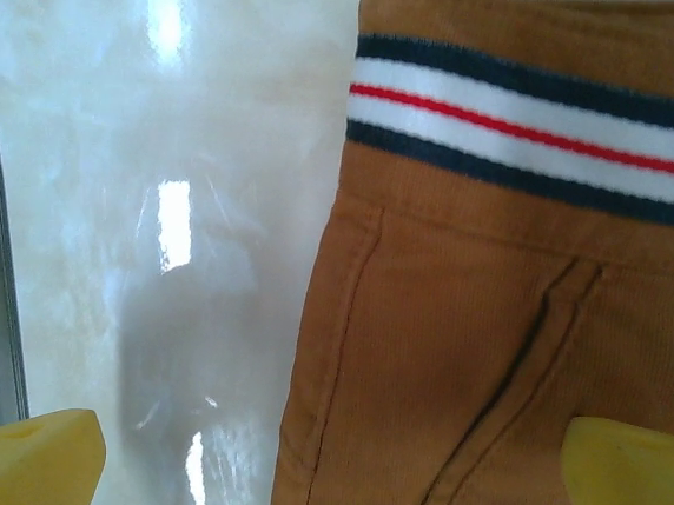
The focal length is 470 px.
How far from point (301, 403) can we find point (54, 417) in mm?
50

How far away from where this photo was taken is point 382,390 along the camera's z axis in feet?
0.331

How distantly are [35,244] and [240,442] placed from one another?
0.230ft

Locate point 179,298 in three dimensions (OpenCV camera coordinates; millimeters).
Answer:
(-38, 11, 111)

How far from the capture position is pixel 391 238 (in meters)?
0.098

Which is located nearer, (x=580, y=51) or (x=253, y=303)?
(x=580, y=51)

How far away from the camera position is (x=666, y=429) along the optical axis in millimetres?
94

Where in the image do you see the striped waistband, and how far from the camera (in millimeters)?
(526, 123), 91 millimeters

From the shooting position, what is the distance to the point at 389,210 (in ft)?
0.319

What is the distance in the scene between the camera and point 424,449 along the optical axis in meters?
0.101

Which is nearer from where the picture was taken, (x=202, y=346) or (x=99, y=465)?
(x=99, y=465)

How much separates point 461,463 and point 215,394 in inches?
2.38

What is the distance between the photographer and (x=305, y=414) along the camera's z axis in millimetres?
106

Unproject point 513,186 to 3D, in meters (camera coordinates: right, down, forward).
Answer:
(0.035, -0.013, 0.093)

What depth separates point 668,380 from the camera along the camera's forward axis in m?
0.093

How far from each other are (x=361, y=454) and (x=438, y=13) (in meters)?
0.094

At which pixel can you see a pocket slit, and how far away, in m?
[526,358], 0.096 m

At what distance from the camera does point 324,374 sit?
104 millimetres
